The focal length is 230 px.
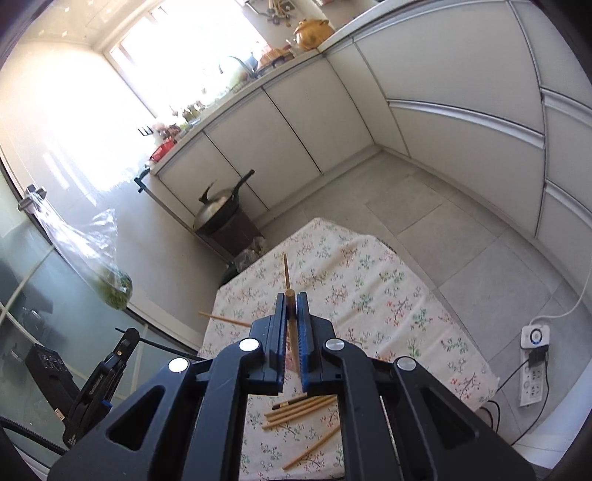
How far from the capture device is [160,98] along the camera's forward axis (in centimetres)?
137.4

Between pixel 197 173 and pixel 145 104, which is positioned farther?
pixel 145 104

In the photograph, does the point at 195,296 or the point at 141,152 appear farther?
the point at 141,152

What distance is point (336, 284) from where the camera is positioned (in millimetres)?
515

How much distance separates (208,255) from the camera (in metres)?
1.276

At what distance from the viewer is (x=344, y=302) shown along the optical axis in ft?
1.528

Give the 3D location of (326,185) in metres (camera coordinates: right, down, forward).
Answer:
(0.217, -0.379, 1.416)

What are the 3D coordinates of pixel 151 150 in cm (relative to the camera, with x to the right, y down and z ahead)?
(-95.7, -64.0, 124.2)

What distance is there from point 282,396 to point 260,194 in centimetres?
116.8

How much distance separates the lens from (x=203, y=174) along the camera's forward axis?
3.992 ft

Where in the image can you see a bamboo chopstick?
(292, 326)

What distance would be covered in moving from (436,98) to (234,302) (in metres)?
0.913

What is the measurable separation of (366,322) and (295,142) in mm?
1098

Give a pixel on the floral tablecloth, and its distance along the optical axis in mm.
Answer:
(370, 296), 437 mm

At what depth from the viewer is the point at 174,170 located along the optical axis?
116.7 centimetres

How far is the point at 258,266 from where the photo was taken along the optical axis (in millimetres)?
728

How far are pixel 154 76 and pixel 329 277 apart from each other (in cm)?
206.0

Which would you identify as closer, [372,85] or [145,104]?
[372,85]

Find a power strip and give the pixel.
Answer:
[533, 366]

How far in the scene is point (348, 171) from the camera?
4.527ft
